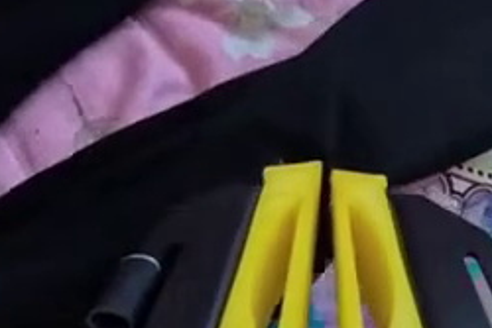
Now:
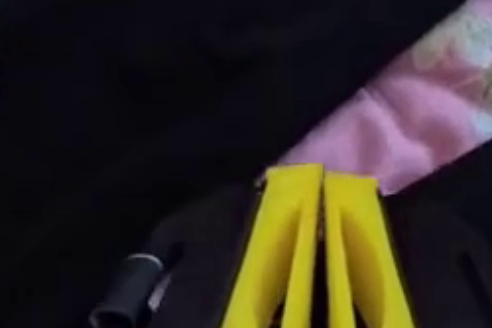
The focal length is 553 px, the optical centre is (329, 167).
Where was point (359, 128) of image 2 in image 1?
[126, 50]
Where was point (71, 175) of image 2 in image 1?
out of view
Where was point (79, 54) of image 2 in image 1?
out of view
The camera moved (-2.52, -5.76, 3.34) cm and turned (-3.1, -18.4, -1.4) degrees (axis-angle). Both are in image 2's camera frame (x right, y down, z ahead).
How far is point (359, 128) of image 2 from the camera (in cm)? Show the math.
In image 1: (126, 50)
Lens distortion: too large to triangulate
Estimated depth ≈ 24.4 cm
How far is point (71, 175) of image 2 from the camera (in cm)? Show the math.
In image 1: out of view, so can't triangulate
Estimated depth ≈ 23.2 cm
